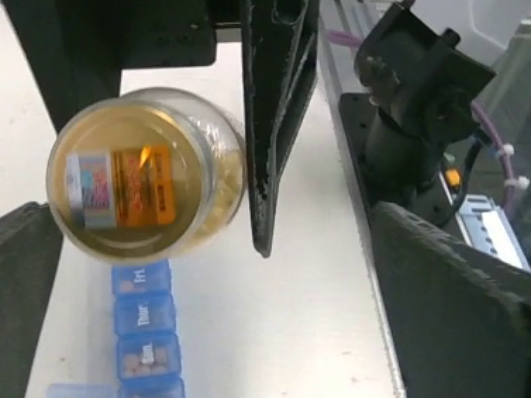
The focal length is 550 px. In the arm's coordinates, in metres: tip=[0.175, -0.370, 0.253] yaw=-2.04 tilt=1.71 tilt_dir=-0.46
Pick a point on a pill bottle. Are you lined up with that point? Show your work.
Pill bottle: pixel (145, 169)
Going straight down, the gripper lands at: (213, 217)
Gap right in the image ≈ -0.016 m
Gap up in the image ≈ -0.006 m (as if seen from straight overhead; perspective puts the point's pixel above the landing spot)
Image right, in the arm's axes = (cos(yaw), sin(yaw)) = (cos(-2.04), sin(-2.04)) = (-0.452, -0.892)
Image up, in the arm's axes = (-sin(yaw), cos(yaw)) = (0.892, -0.452)
Move = gap right · image right + gap up · image up = -0.016 · (-0.452, -0.892) + (-0.006) · (0.892, -0.452) = (0.002, 0.017) m
Goal = tip + move = (0.175, -0.370) + (0.002, 0.017) = (0.177, -0.353) m
Length of the move = √(0.002² + 0.017²) = 0.017 m
Lined up (within 0.02 m)? 0.017 < 0.02, so yes
